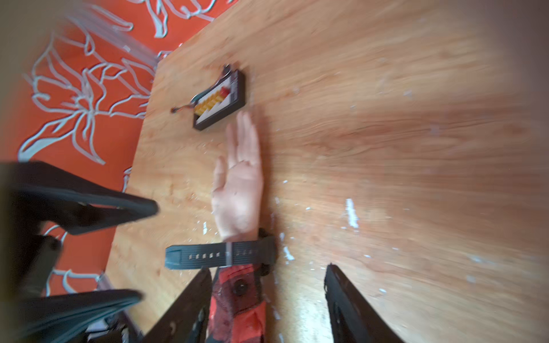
How should I move — left/right, up/down — so the gripper aims at the plaid sleeve? Reply in plain English. Roughly 1.3 inches to the left and 4.4 inches down.
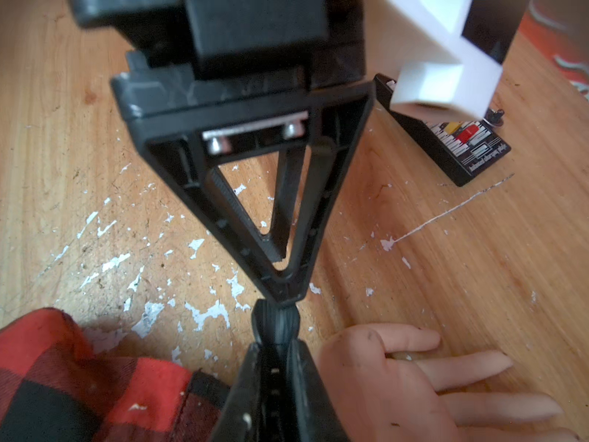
How should I move — left/right, up/down — so the gripper aims at the plaid sleeve? Reply in plain English. Roughly 4.5 inches to the left and 1.1 inches down.
